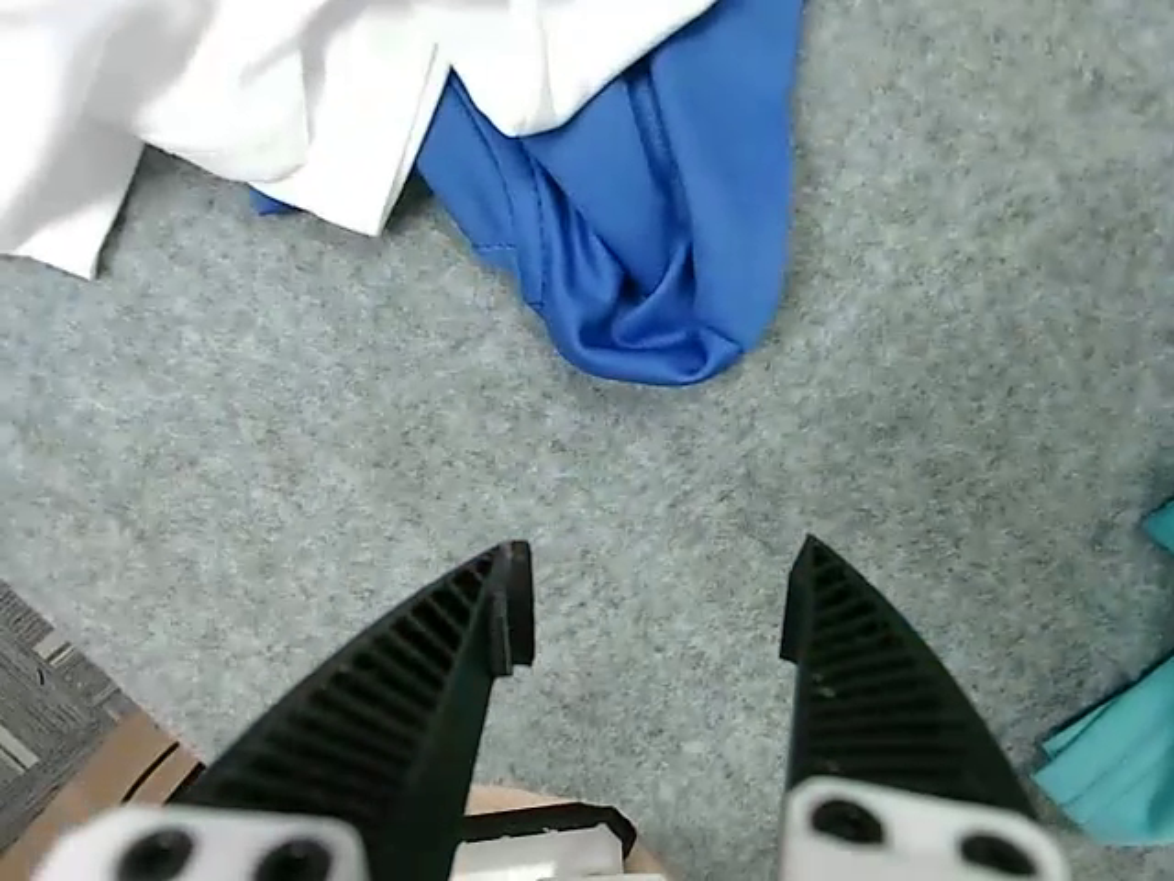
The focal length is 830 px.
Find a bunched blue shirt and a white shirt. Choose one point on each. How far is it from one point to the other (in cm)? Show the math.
Bunched blue shirt: at (642, 204), depth ≈ 20.4 cm
White shirt: at (241, 76), depth ≈ 20.7 cm
Offset across the image ≈ 10.4 cm
Depth offset = 20.7 − 20.4 = 0.3 cm
Straight-line distance = √(offset across the image² + depth offset²) = √(10.4² + 0.3²) = 10.4 cm
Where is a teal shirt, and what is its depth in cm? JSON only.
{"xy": [1119, 753], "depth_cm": 24.4}
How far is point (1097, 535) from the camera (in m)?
0.24
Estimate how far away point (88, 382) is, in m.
0.23
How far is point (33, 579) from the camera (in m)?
0.25
